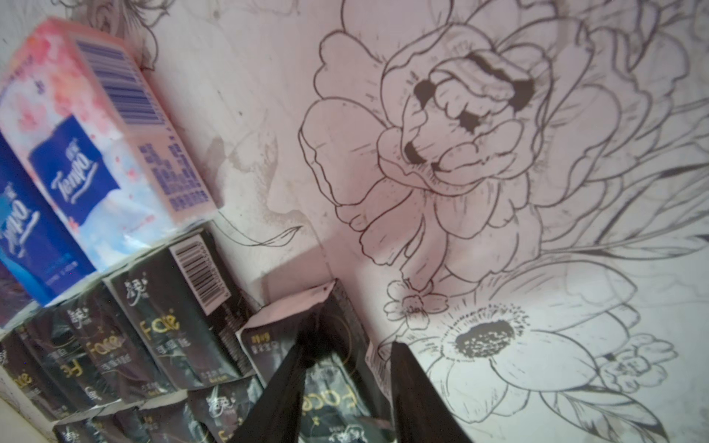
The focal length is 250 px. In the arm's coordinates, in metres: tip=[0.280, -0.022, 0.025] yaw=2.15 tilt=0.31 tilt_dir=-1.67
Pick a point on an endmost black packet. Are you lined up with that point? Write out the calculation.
Endmost black packet: pixel (329, 398)
Spot straight below the gripper: (350, 359)
Gap right in the picture ≈ -0.007 m
Gap up in the picture ≈ -0.013 m
Picture right, in the arm's axes = (cos(yaw), sin(yaw)) = (cos(2.15), sin(2.15)) = (-0.547, 0.837)
Picture up, in the arm's axes = (-sin(yaw), cos(yaw)) = (-0.837, -0.547)
Move = gap right × picture right + gap up × picture up = -0.007 × (-0.547, 0.837) + (-0.013) × (-0.837, -0.547) = (0.015, 0.001) m
New position = tip + move = (0.280, -0.022) + (0.015, 0.001) = (0.295, -0.021) m
Distance to move = √(0.015² + 0.001²) = 0.015 m
Lined up (within 0.02 m)? 0.015 < 0.02, so yes
